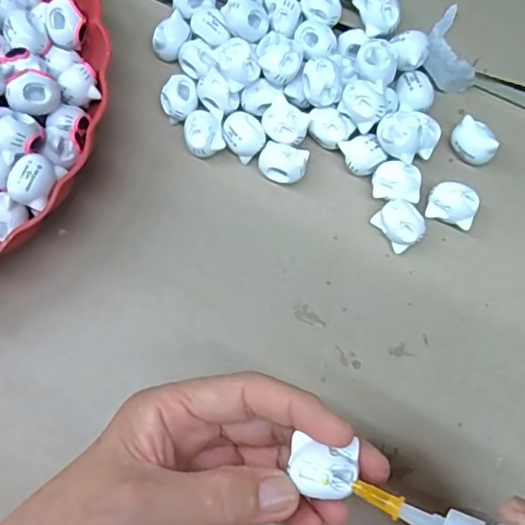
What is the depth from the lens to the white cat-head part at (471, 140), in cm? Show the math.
Opposite edges: (455, 126), (492, 158)
True size parallel to the image plane ~ 2.8 cm
Size in pixels = sqrt((492 - 455)**2 + (158 - 126)**2) = 49 px
Focal length ~ 560 px
Depth = focal length * true size / size in pixels = 560 * 2.8 / 49 = 32.0 cm
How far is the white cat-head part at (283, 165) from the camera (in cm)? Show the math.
Opposite edges: (258, 158), (305, 170)
True size parallel to the image plane ~ 2.8 cm
Size in pixels = sqrt((305 - 258)**2 + (170 - 158)**2) = 49 px
Depth = focal length * true size / size in pixels = 560 * 2.8 / 49 = 32.0 cm
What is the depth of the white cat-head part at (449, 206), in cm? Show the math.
Opposite edges: (428, 195), (477, 212)
True size parallel to the image plane ~ 2.8 cm
Size in pixels = sqrt((477 - 428)**2 + (212 - 195)**2) = 52 px
Depth = focal length * true size / size in pixels = 560 * 2.8 / 52 = 30.2 cm
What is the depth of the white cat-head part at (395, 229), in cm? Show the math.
Opposite edges: (384, 204), (416, 243)
True size parallel to the image plane ~ 2.7 cm
Size in pixels = sqrt((416 - 384)**2 + (243 - 204)**2) = 50 px
Depth = focal length * true size / size in pixels = 560 * 2.7 / 50 = 30.2 cm
